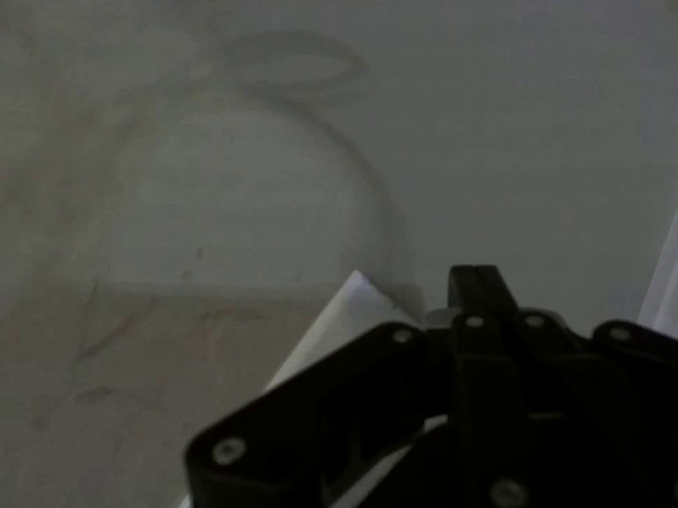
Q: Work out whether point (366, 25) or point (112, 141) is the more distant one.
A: Point (366, 25).
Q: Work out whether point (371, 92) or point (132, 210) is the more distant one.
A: Point (371, 92).
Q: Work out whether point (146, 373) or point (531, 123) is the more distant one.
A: Point (531, 123).
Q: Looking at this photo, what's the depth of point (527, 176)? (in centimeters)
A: Around 27.3 centimetres.
